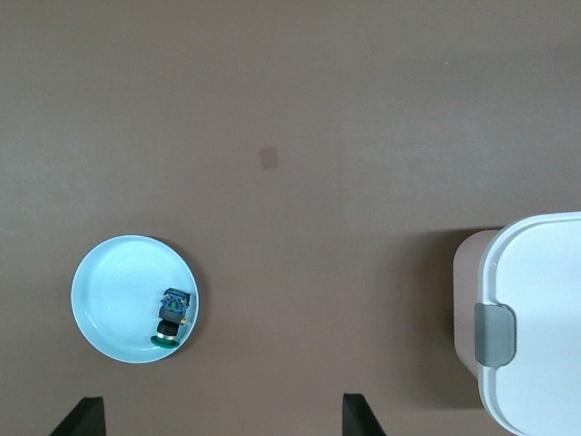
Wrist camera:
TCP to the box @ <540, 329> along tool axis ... 240 millimeters
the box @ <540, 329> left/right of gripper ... right
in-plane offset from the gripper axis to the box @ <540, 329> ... right by 304 millimeters and down by 39 millimeters
